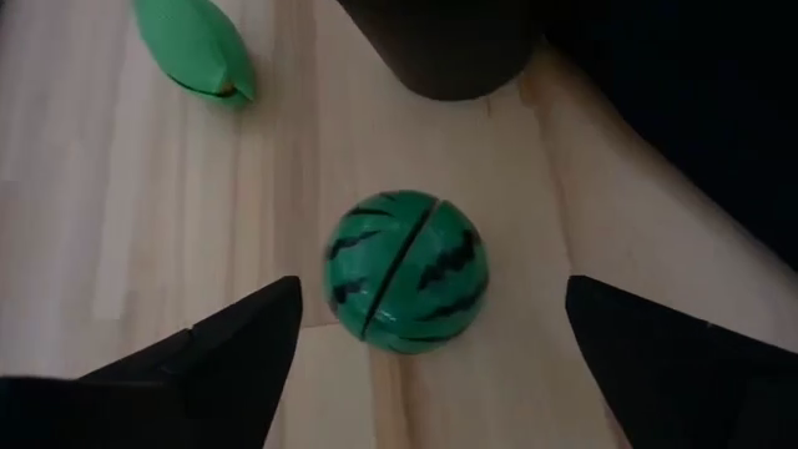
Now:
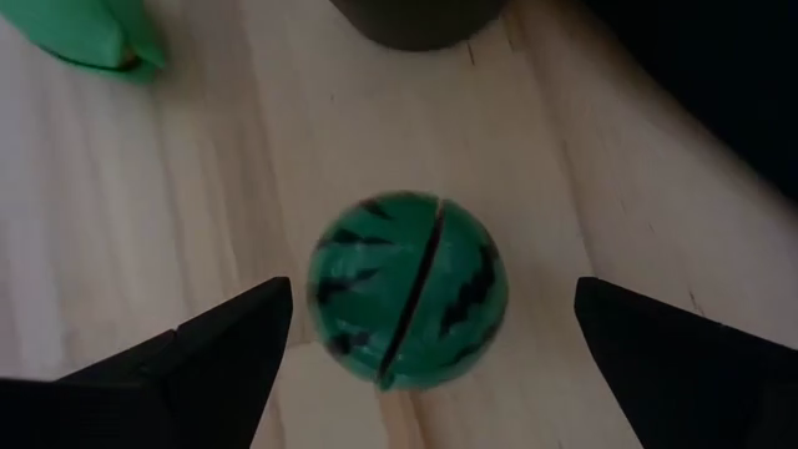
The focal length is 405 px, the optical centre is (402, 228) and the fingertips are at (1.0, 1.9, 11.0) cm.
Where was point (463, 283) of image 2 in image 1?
[443, 253]
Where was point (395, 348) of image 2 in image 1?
[379, 301]
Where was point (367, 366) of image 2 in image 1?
[356, 319]
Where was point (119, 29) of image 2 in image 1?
[225, 65]
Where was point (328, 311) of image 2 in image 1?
[334, 265]
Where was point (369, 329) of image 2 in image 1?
[363, 280]
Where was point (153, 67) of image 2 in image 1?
[244, 98]
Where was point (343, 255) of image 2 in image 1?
[354, 224]
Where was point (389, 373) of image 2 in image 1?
[372, 323]
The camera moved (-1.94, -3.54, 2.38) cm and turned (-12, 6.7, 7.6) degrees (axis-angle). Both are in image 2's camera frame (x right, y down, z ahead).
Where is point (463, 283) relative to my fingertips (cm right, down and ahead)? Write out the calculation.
Same point in image 1: (443, 253)
Lens distortion: small
Without the rotation = (443, 253) rotated by (12, -6.7, -7.6) degrees = (393, 165)
Shift in y = 165 - 283 = -118 px
Pixels from centre = 165 - 228 = -63 px
Depth = (focal length * move down - pixels from centre * move ahead) / shift = (405 * (-3.54) - (-63) * 2.38) / (-118) = (-1433.7 - (-149.94)) / (-118) = -1283.76 / (-118) = 10.9 cm
Right of the camera = (x - centre x) * depth / focal length = (463 - 402) * 10.9 / 405 = 1.6 cm
Down from the camera = (y - centre y) * depth / focal length = (283 - 228) * 10.9 / 405 = 1.5 cm
Offset = (right, down, depth) - fingertips = (1.6, 1.5, 10.9) - (1.0, 1.9, 11.0) = (0.6, -0.4, -0.1) cm
Is that point where the fingertips would close? yes
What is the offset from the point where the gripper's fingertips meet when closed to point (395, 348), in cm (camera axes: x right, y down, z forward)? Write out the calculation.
Same point in image 1: (379, 301)
Lens distortion: small
Without the rotation = (379, 301) rotated by (12, -6.7, -7.6) degrees = (336, 221)
Shift in y = 221 - 348 = -127 px
Pixels from centre = 221 - 228 = -7 px
Depth = (focal length * move down - pixels from centre * move ahead) / shift = (405 * (-3.54) - (-7) * 2.38) / (-127) = (-1433.7 - (-16.66)) / (-127) = -1417.04 / (-127) = 11.2 cm
Right of the camera = (x - centre x) * depth / focal length = (395 - 402) * 11.2 / 405 = -0.2 cm
Down from the camera = (y - centre y) * depth / focal length = (348 - 228) * 11.2 / 405 = 3.3 cm
Offset = (right, down, depth) - fingertips = (-0.2, 3.3, 11.2) - (1.0, 1.9, 11.0) = (-1.2, 1.4, 0.2) cm
Is that point where the fingertips would close? maybe
